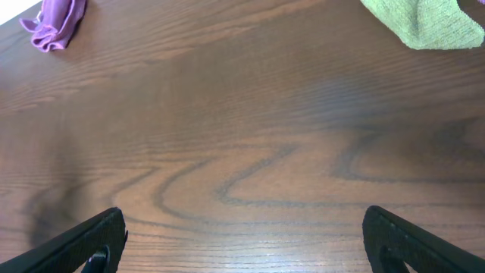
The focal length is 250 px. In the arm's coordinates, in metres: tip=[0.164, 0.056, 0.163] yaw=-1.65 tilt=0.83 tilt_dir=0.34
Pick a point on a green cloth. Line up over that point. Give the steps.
Green cloth: at (432, 26)
Going straight down, the gripper lands at: (312, 219)
Error right in the picture ≈ 0.128 m
Error up in the picture ≈ 0.172 m
Picture right, in the arm's axes = (cos(yaw), sin(yaw)) = (cos(-1.65), sin(-1.65)) = (-0.079, -0.997)
Picture up, in the arm's axes = (-sin(yaw), cos(yaw)) = (0.997, -0.079)
Move = error right · picture right + error up · picture up = 0.128 · (-0.079, -0.997) + 0.172 · (0.997, -0.079) = (0.161, -0.141) m
New position = tip + move = (0.164, 0.056) + (0.161, -0.141) = (0.325, -0.085) m
Length of the move = √(0.161² + (-0.141)²) = 0.214 m
Lined up already (within 0.02 m)? 0.214 ≥ 0.02, so no
